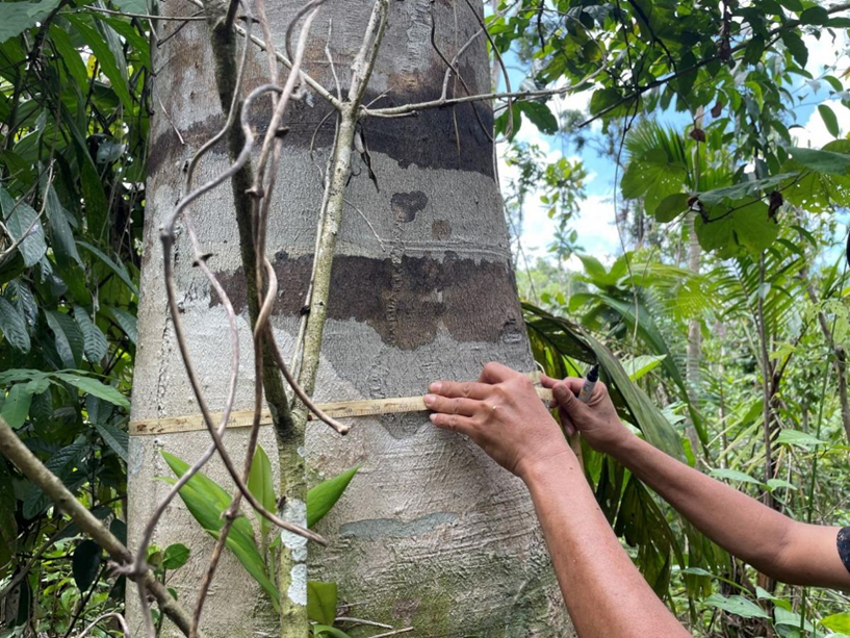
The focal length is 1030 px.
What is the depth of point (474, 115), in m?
1.608
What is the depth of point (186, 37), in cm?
155.2
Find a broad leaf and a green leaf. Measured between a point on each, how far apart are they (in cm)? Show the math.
Broad leaf: at (262, 486), depth ≈ 126.5 cm
Green leaf: at (212, 521), depth ≈ 126.0 cm
Gap across the image ≈ 7.4 cm
Depth gap = 126.5 - 126.0 = 0.5 cm
Total distance = √(gap across the image² + depth gap²) = √(7.4² + 0.5²) = 7.4 cm
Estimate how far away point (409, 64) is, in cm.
153.2
